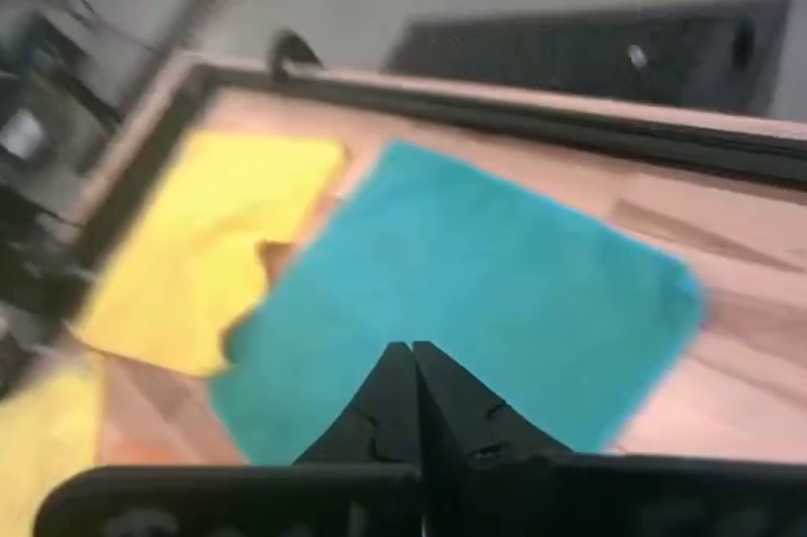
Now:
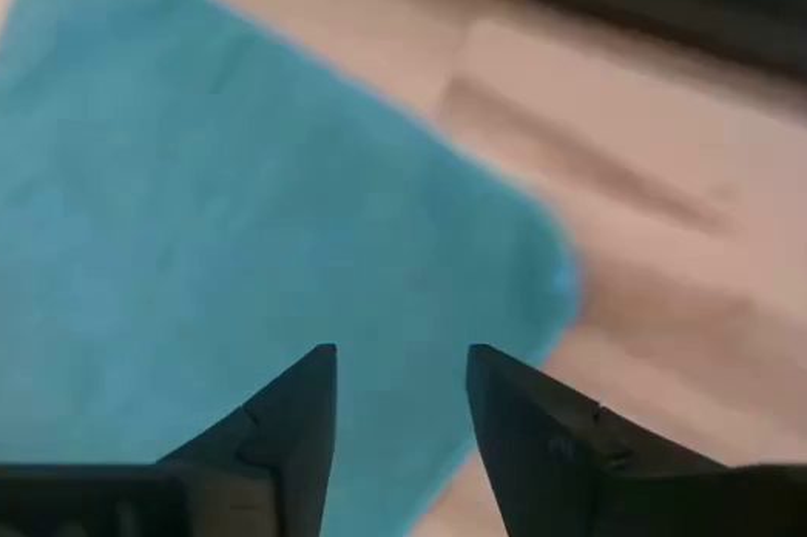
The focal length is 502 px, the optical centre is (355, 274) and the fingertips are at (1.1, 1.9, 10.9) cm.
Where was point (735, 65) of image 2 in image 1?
out of view
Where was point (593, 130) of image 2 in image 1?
[710, 223]
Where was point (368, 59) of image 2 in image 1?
[565, 193]
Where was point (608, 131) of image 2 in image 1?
[720, 224]
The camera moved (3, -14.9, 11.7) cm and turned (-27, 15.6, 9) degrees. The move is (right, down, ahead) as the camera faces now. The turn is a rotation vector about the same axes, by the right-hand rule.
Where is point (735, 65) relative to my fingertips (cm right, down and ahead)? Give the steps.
In image 1: out of view, so can't triangulate
Depth by eye: about 15.7 cm
Right of the camera = (x - centre x) * depth / focal length = (735 - 355) * 15.7 / 502 = 11.9 cm
Down from the camera = (y - centre y) * depth / focal length = (65 - 274) * 15.7 / 502 = -6.5 cm
Offset = (right, down, depth) - fingertips = (11.9, -6.5, 15.7) - (1.1, 1.9, 10.9) = (10.8, -8.4, 4.8) cm
Between the fingers? no
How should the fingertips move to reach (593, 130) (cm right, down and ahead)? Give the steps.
In image 1: (710, 223)
Lens distortion: small
Corrected for the turn = (710, 223) rotated by (27, -15.6, -9) degrees = (548, -72)
Shift in y = -72 - 130 = -202 px
Pixels from centre = -72 - 274 = -346 px
Depth = (focal length * move down - pixels from centre * move ahead) / shift = (502 * (-14.9) - (-346) * 11.7) / (-202) = (-7479.8 - (-4048.2)) / (-202) = -3431.6 / (-202) = 17.0 cm
Right of the camera = (x - centre x) * depth / focal length = (593 - 355) * 17.0 / 502 = 8.1 cm
Down from the camera = (y - centre y) * depth / focal length = (130 - 274) * 17.0 / 502 = -4.9 cm
Offset = (right, down, depth) - fingertips = (8.1, -4.9, 17.0) - (1.1, 1.9, 10.9) = (7.0, -6.8, 6.1) cm
Between the fingers? no
